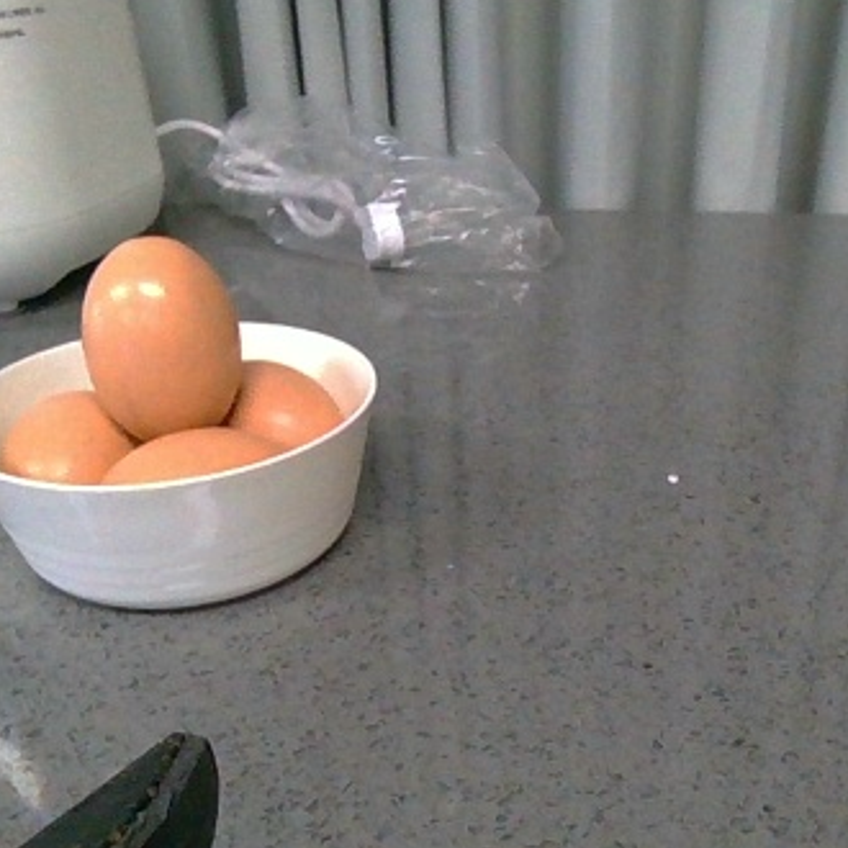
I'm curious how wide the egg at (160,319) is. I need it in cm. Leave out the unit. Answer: 4.2
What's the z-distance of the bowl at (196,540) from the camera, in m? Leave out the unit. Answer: 0.263
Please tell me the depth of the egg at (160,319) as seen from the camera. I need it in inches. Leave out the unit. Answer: 10.9
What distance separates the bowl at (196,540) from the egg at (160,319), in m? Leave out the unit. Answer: 0.064
